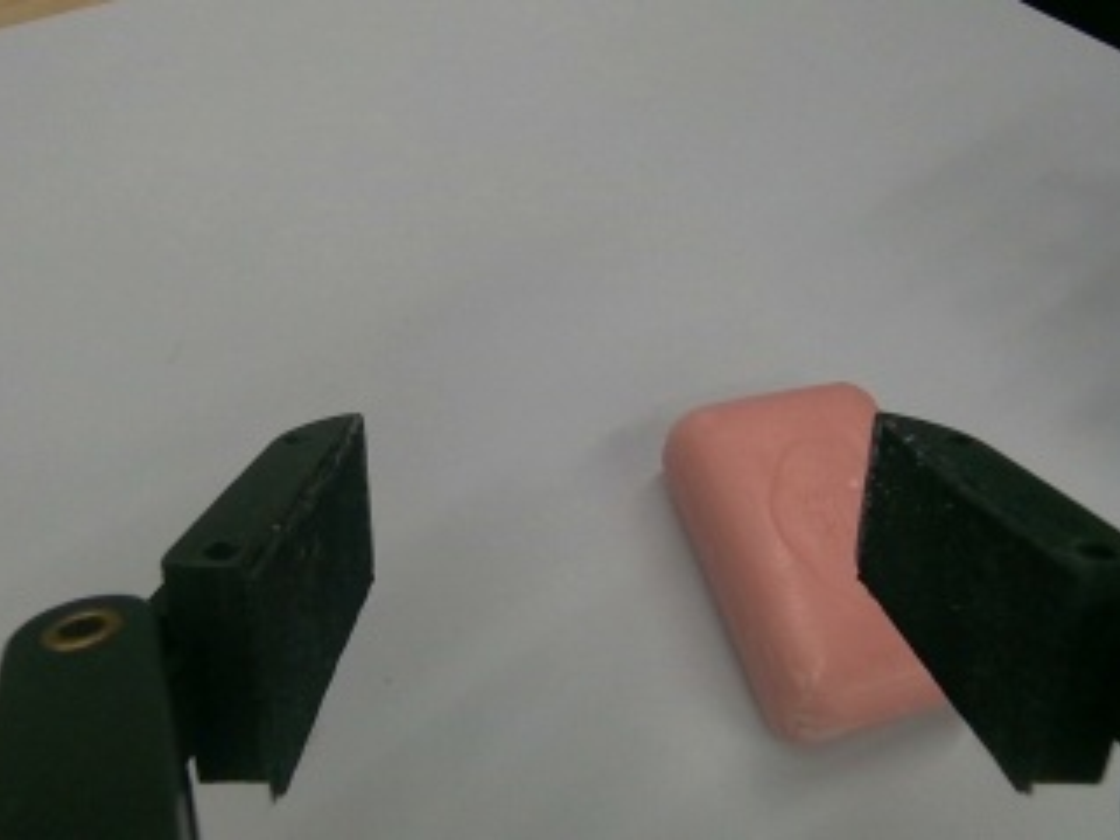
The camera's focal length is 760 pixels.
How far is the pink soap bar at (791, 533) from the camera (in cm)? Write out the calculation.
True size ≈ 7.4 cm
Opposite edges: (760, 398), (838, 732)
Size in the image = √((838 − 760)² + (732 − 398)²) = 343 px
Distance = focal length × true size ÷ size in the image = 760 × 7.4 ÷ 343 = 16.4 cm
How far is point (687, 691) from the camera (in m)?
0.166
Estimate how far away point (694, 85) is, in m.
0.306
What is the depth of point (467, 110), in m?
0.287
